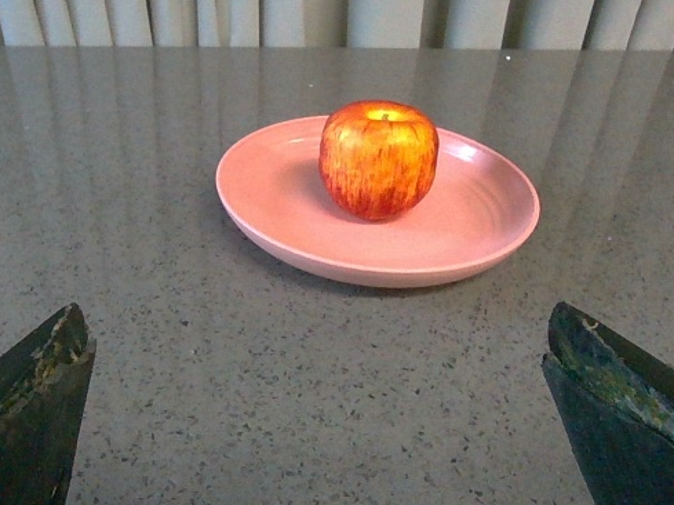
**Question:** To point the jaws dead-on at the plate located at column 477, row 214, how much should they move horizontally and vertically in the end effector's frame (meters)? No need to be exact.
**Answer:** right by 0.12 meters and down by 0.11 meters

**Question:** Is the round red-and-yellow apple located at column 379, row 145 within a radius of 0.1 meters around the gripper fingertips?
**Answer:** nope

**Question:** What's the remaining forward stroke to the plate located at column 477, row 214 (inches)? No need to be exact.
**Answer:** around 8 inches

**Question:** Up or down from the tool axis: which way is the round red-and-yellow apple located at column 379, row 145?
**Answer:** down

